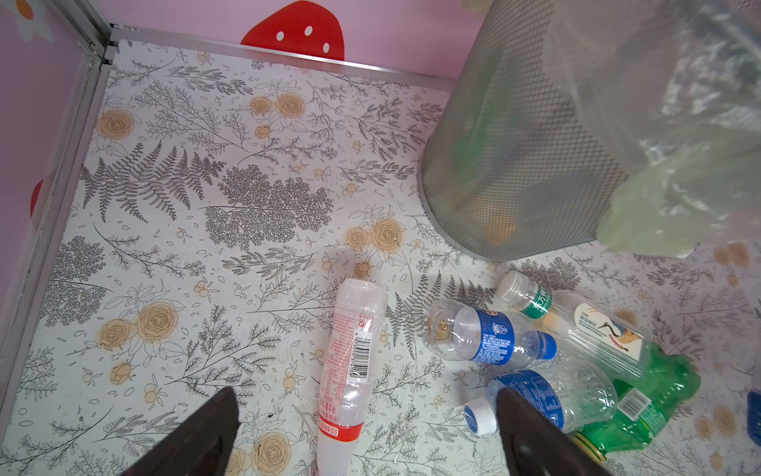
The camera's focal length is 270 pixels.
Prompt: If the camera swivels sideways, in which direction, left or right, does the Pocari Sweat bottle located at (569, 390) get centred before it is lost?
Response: right

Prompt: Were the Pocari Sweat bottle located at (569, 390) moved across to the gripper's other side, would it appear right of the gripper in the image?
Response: no

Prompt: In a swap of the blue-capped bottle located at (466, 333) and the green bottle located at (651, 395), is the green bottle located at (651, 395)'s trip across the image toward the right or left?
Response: left

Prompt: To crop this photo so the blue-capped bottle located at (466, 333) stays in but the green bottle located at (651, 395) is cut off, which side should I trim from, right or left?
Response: right

